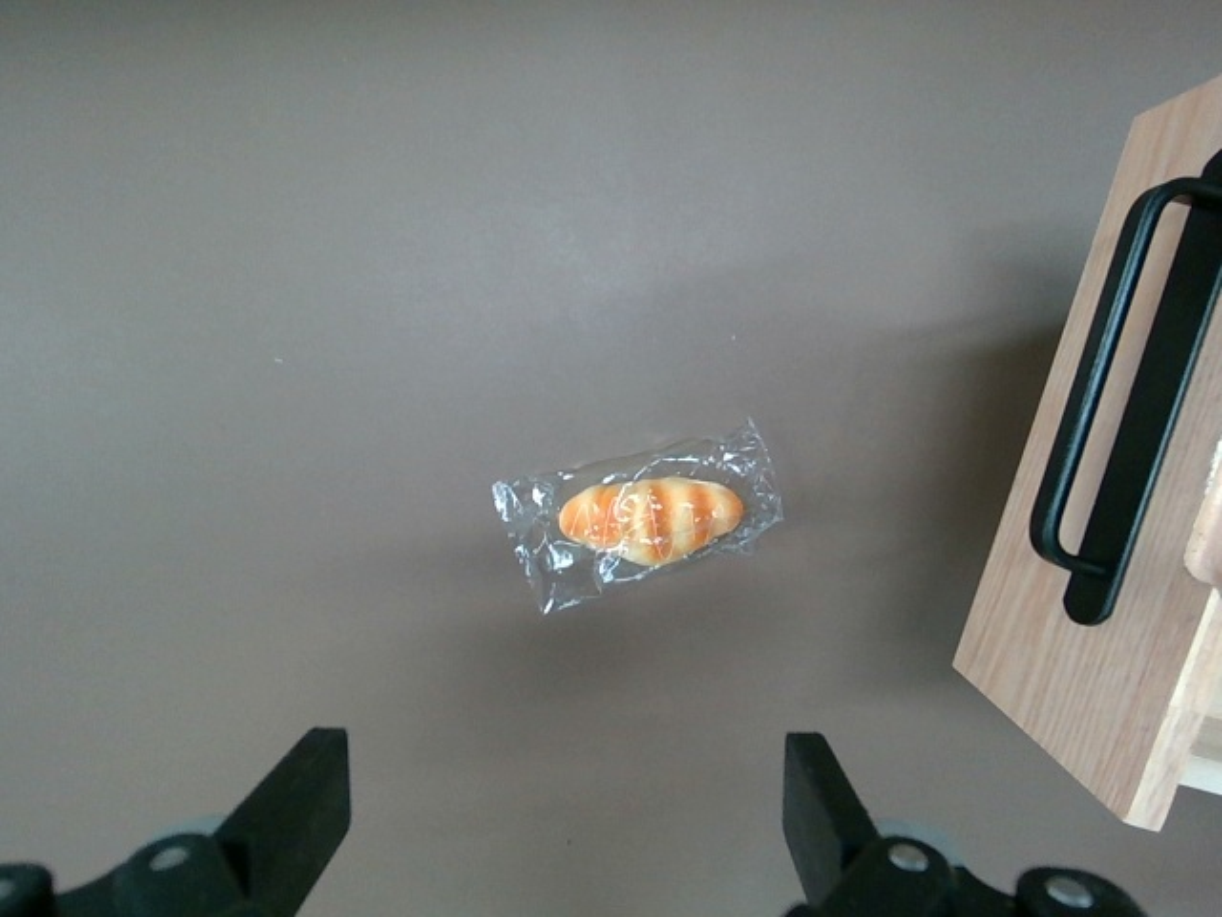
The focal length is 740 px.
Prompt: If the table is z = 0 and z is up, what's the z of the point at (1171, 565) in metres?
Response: 0.261 m

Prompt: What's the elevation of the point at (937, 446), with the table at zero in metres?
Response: 0.000 m

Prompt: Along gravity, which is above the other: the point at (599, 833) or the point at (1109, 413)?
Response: The point at (1109, 413)

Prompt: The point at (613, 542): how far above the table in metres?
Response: 0.034 m

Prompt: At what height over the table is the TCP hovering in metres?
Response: 0.367 m

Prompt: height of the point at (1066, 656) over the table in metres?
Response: 0.225 m

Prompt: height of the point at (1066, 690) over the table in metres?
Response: 0.231 m

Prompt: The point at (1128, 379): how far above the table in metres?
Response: 0.218 m

